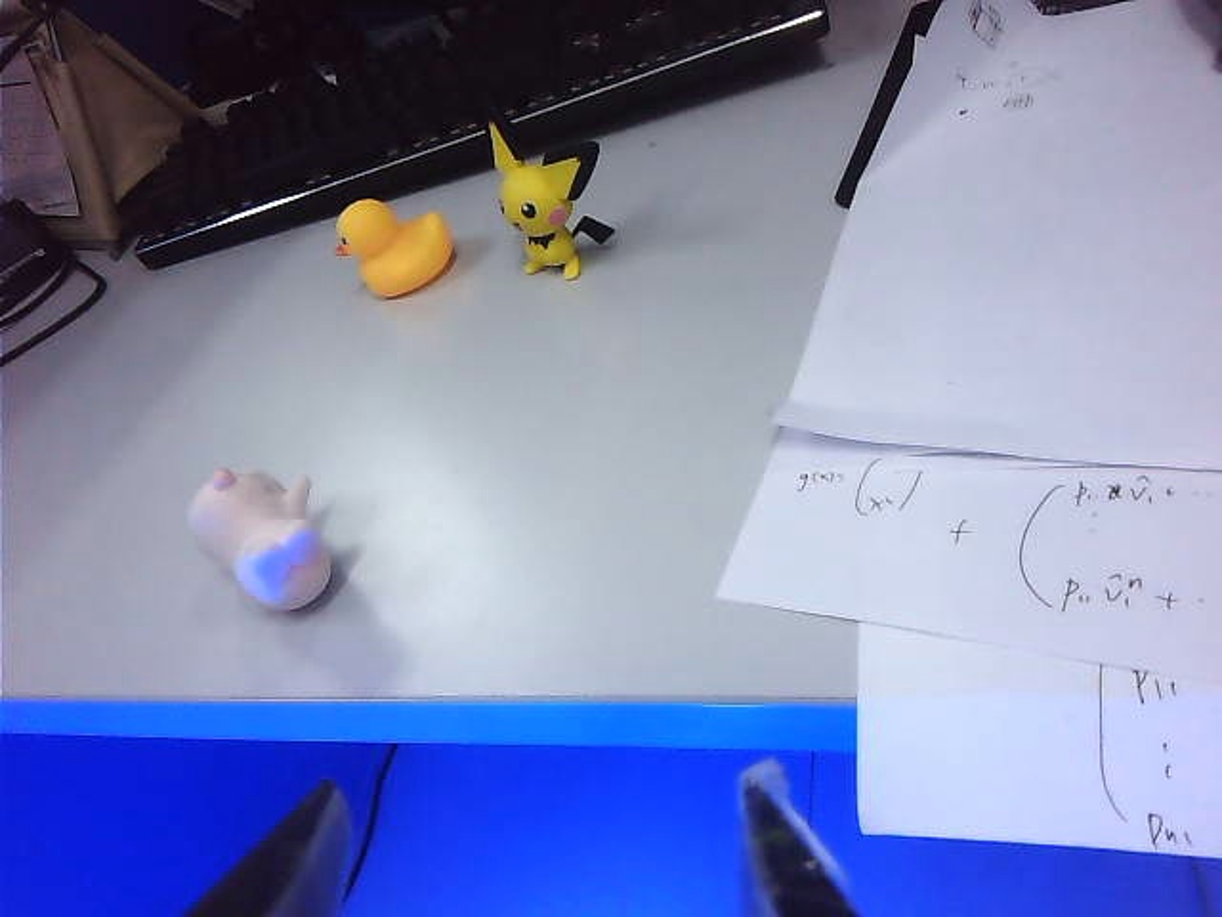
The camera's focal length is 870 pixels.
Q: To slide the yellow duck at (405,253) toward the centre of the photo, which side of it should you push on, left or right?
A: Left.
Q: Under the convention that brightness falls off with distance from the lens in a depth image, which object shows up more dimly, the pale white-pink soft doll or the yellow duck?
A: The yellow duck.
Q: Is the right half of the image free of the pale white-pink soft doll?
A: Yes.
